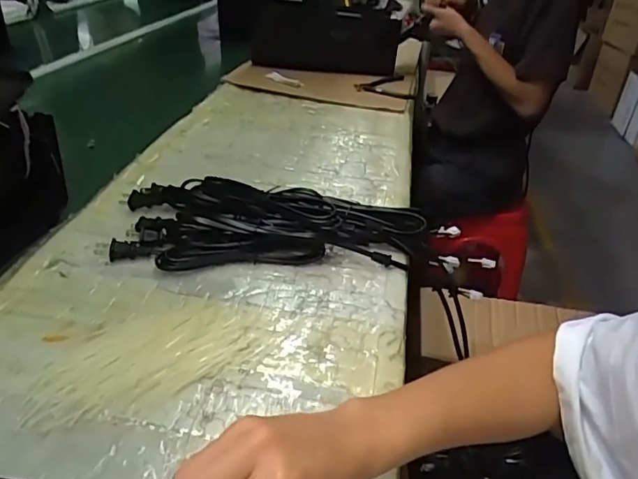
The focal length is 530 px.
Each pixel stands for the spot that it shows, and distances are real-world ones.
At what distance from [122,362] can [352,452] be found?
238mm

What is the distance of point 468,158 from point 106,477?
3.923 feet

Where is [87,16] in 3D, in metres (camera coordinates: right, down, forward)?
(-1.042, -1.004, 2.367)

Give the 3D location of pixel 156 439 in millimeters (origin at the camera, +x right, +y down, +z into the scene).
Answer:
(-124, 153, 401)

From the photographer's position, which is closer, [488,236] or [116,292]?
[116,292]

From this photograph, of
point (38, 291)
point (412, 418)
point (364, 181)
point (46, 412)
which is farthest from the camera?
point (364, 181)

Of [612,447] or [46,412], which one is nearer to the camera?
[612,447]

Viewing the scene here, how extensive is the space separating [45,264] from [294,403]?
32.1 cm

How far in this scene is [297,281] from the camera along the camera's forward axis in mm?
582

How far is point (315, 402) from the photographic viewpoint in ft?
1.452

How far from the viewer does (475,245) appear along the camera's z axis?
1450 mm

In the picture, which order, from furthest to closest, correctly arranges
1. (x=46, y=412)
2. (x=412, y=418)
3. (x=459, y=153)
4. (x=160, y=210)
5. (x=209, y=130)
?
(x=459, y=153) > (x=209, y=130) > (x=160, y=210) > (x=46, y=412) > (x=412, y=418)

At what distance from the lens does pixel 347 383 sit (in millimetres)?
461

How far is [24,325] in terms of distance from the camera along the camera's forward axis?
0.485 m

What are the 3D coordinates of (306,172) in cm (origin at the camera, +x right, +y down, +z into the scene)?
(-1.9, -10.4, 82.1)

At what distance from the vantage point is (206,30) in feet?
6.025

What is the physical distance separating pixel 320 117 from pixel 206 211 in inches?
18.49

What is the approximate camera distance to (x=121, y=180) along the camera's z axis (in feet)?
2.420

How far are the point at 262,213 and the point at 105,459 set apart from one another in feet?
1.088

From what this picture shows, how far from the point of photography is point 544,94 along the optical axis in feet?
3.799

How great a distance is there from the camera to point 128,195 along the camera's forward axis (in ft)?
2.230

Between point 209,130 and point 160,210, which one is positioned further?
point 209,130

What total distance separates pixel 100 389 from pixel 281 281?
218mm
